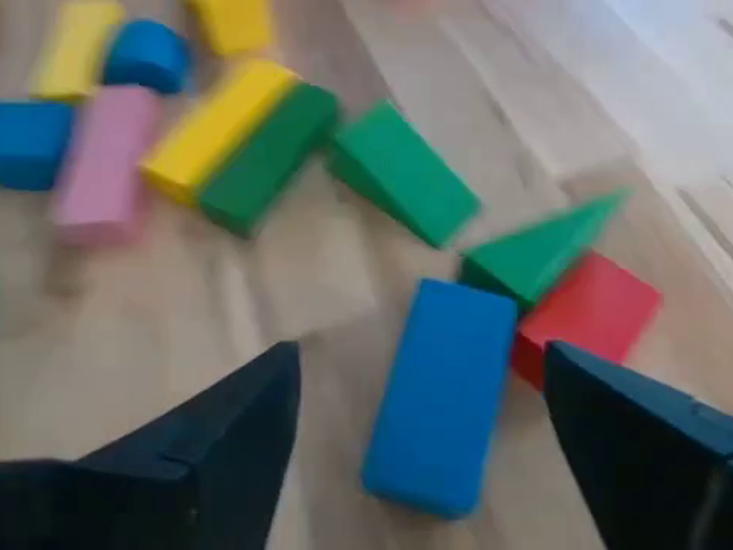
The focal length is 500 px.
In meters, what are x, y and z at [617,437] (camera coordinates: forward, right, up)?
(0.077, 0.040, -0.026)

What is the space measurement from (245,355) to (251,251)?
42 mm

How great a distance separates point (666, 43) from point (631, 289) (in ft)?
0.525

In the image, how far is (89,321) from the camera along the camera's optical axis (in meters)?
0.180

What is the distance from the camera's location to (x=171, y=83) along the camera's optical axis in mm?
233

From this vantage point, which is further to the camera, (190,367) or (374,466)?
(190,367)

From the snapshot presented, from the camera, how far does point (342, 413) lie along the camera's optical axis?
0.160 metres

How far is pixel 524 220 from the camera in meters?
0.195

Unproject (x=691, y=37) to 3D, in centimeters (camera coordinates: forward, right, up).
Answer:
(24.9, 16.7, 12.2)

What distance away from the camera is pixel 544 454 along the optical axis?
0.151 meters

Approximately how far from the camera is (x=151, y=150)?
21.8 centimetres

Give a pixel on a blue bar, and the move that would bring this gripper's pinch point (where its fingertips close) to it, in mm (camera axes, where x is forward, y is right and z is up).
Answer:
(440,396), offset (22, 6, -14)

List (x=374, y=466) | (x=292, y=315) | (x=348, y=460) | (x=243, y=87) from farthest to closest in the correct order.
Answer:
1. (x=243, y=87)
2. (x=292, y=315)
3. (x=348, y=460)
4. (x=374, y=466)

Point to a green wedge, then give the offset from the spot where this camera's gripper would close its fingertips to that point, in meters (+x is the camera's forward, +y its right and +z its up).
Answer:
(539, 248), offset (0.045, 0.041, 0.027)

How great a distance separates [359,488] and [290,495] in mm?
21

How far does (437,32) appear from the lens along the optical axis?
0.843 ft

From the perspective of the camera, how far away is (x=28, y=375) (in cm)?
17.1

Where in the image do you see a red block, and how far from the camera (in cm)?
(588, 312), 15.2 cm

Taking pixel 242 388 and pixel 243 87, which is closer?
pixel 242 388

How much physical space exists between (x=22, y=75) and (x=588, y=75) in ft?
0.919
